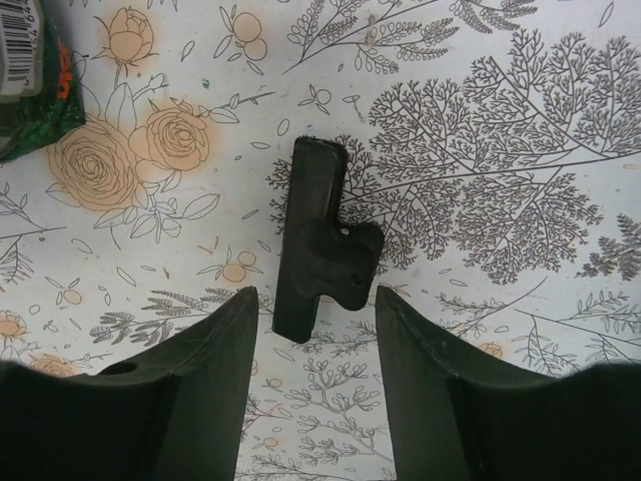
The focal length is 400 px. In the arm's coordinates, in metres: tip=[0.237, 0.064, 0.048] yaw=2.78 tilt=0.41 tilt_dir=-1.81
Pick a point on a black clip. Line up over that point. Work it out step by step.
Black clip: pixel (328, 258)
Going straight down, the gripper lands at: (321, 260)
Offset right in the picture ≈ 0.003 m
Offset up in the picture ≈ 0.001 m
Picture right, in the arm's axes = (cos(yaw), sin(yaw)) = (cos(2.78), sin(2.78)) = (-0.935, 0.354)
Picture up, in the arm's axes = (-sin(yaw), cos(yaw)) = (-0.354, -0.935)
Move = offset right · picture right + offset up · picture up = 0.003 · (-0.935, 0.354) + 0.001 · (-0.354, -0.935) = (-0.003, 0.000) m
New position = tip + move = (0.237, 0.064) + (-0.003, 0.000) = (0.234, 0.064) m
Length of the move = √((-0.003)² + 0.000²) = 0.003 m
Lined up before the move (within 0.02 m)? 0.003 < 0.02, so yes
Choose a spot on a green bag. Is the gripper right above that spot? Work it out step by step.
Green bag: pixel (41, 104)
Going straight down, the gripper lands at: (321, 260)
Offset right in the picture ≈ -0.098 m
Offset up in the picture ≈ 0.067 m
Picture right, in the arm's axes = (cos(yaw), sin(yaw)) = (cos(2.78), sin(2.78)) = (-0.935, 0.354)
Picture up, in the arm's axes = (-sin(yaw), cos(yaw)) = (-0.354, -0.935)
Move = offset right · picture right + offset up · picture up = -0.098 · (-0.935, 0.354) + 0.067 · (-0.354, -0.935) = (0.068, -0.097) m
New position = tip + move = (0.237, 0.064) + (0.068, -0.097) = (0.305, -0.033) m
Length of the move = √(0.068² + (-0.097)²) = 0.118 m
Lined up (within 0.02 m)? 0.118 ≥ 0.02, so no
